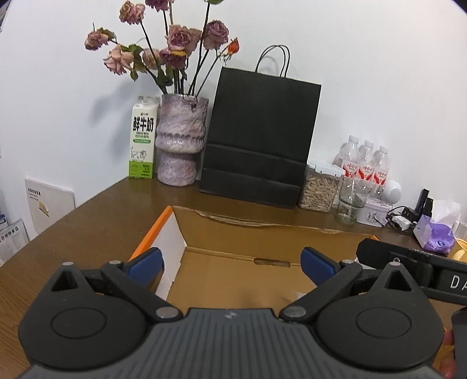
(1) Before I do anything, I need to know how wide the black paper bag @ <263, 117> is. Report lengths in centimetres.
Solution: I'd put it at 25.4 centimetres.
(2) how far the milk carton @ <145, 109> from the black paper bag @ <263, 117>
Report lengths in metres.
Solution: Somewhere around 0.320 metres.
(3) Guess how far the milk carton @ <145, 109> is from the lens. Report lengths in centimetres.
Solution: The camera is 53.4 centimetres from the milk carton @ <145, 109>.
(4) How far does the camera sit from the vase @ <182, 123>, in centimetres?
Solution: Approximately 51.3 centimetres.
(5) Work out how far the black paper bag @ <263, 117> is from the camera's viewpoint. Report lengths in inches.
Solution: It's about 20.0 inches away.
